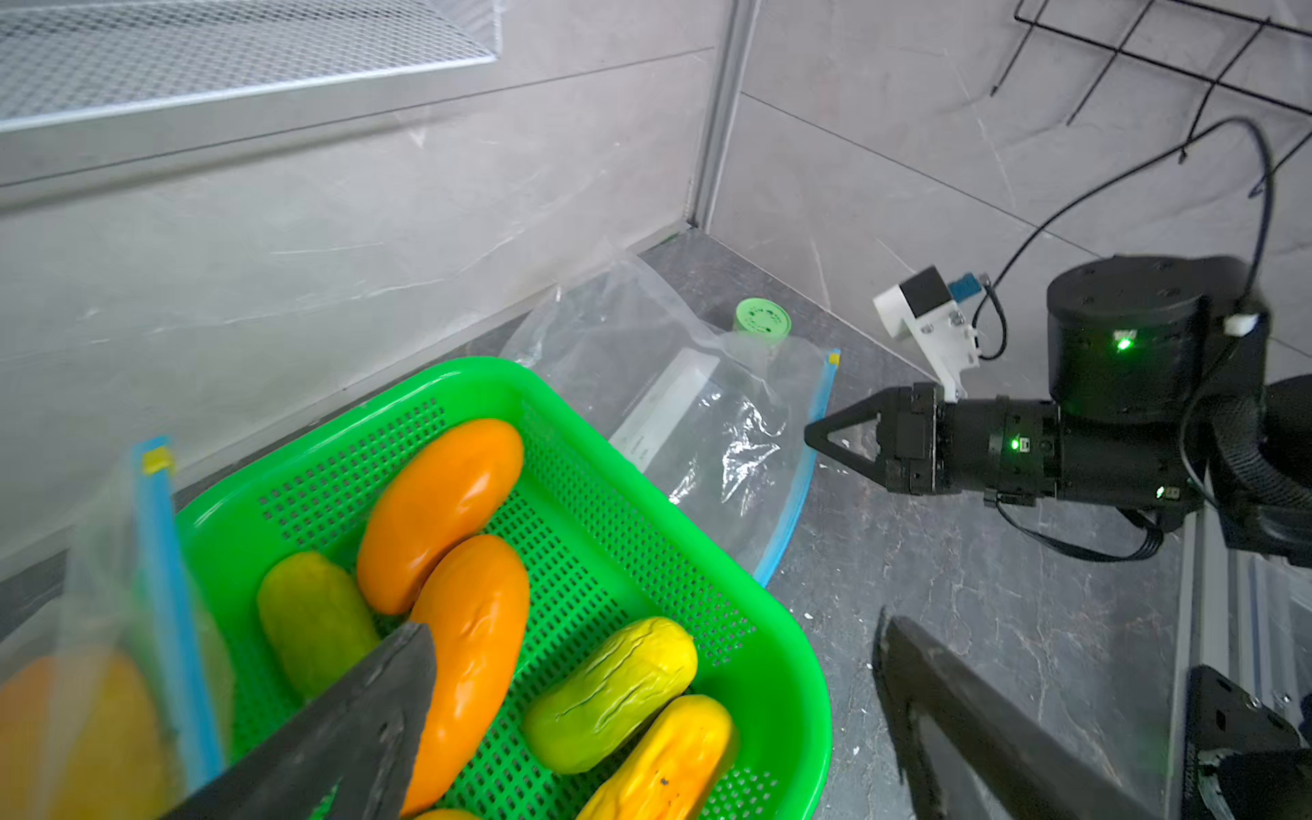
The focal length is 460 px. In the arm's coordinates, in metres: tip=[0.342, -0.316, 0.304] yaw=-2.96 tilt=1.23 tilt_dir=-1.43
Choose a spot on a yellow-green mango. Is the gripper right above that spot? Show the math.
Yellow-green mango: pixel (611, 689)
Going straight down, the gripper lands at: (611, 785)
Error right in the picture ~ -0.003 m
Error up in the picture ~ 0.045 m
Picture right, in the arm's axes = (cos(yaw), sin(yaw)) = (cos(-2.96), sin(-2.96)) = (-0.984, -0.181)
Picture up, in the arm's axes = (-sin(yaw), cos(yaw)) = (0.181, -0.984)
Move = error right * picture right + error up * picture up = -0.003 * (-0.984, -0.181) + 0.045 * (0.181, -0.984) = (0.011, -0.044) m
Goal = tip + move = (0.342, -0.316) + (0.011, -0.044) = (0.353, -0.360) m
Length of the move = sqrt(0.011**2 + (-0.044)**2) = 0.045 m
Lined up (within 0.02 m)? 0.045 >= 0.02, so no
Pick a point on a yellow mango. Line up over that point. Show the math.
Yellow mango: pixel (667, 760)
Going straight down, the gripper lands at: (611, 785)
Error right in the picture ~ 0.034 m
Error up in the picture ~ 0.011 m
Picture right, in the arm's axes = (cos(yaw), sin(yaw)) = (cos(-2.96), sin(-2.96)) = (-0.984, -0.181)
Picture up, in the arm's axes = (-sin(yaw), cos(yaw)) = (0.181, -0.984)
Move = error right * picture right + error up * picture up = 0.034 * (-0.984, -0.181) + 0.011 * (0.181, -0.984) = (-0.031, -0.017) m
Goal = tip + move = (0.342, -0.316) + (-0.031, -0.017) = (0.311, -0.333) m
Length of the move = sqrt((-0.031)**2 + (-0.017)**2) = 0.035 m
Lined up before moving (within 0.02 m)? 0.035 >= 0.02, so no
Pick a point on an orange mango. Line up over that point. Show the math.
Orange mango: pixel (475, 638)
Going straight down, the gripper lands at: (611, 785)
Error right in the picture ~ -0.090 m
Error up in the picture ~ 0.064 m
Picture right, in the arm's axes = (cos(yaw), sin(yaw)) = (cos(-2.96), sin(-2.96)) = (-0.984, -0.181)
Picture up, in the arm's axes = (-sin(yaw), cos(yaw)) = (0.181, -0.984)
Move = error right * picture right + error up * picture up = -0.090 * (-0.984, -0.181) + 0.064 * (0.181, -0.984) = (0.100, -0.047) m
Goal = tip + move = (0.342, -0.316) + (0.100, -0.047) = (0.442, -0.363) m
Length of the move = sqrt(0.100**2 + (-0.047)**2) = 0.110 m
Lined up before moving (within 0.02 m)? 0.110 >= 0.02, so no
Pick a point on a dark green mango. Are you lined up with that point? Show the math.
Dark green mango: pixel (313, 617)
Going straight down, the gripper lands at: (611, 785)
Error right in the picture ~ -0.198 m
Error up in the picture ~ 0.076 m
Picture right, in the arm's axes = (cos(yaw), sin(yaw)) = (cos(-2.96), sin(-2.96)) = (-0.984, -0.181)
Picture up, in the arm's axes = (-sin(yaw), cos(yaw)) = (0.181, -0.984)
Move = error right * picture right + error up * picture up = -0.198 * (-0.984, -0.181) + 0.076 * (0.181, -0.984) = (0.209, -0.039) m
Goal = tip + move = (0.342, -0.316) + (0.209, -0.039) = (0.551, -0.355) m
Length of the move = sqrt(0.209**2 + (-0.039)**2) = 0.213 m
Lined up (within 0.02 m)? 0.213 >= 0.02, so no
